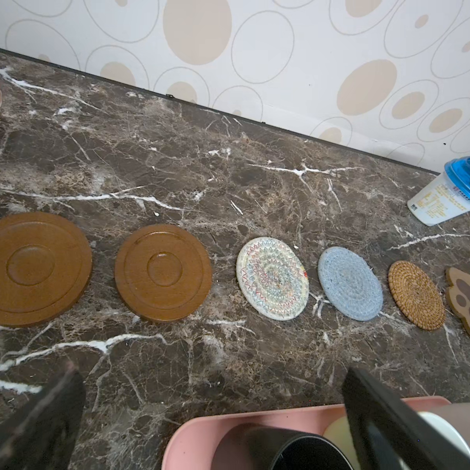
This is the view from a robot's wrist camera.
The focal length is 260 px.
TCP approach distance the brown wooden disc seen at (26, 263) (centimeters):
15.5
distance, fingertips to the blue-grey woven coaster seen at (352, 288) (centimeters):
35.0
the brown wooden disc seen at (26, 263) left/right of gripper:
left
the whitish woven coaster seen at (273, 281) lateral side vs the fingertips:
right
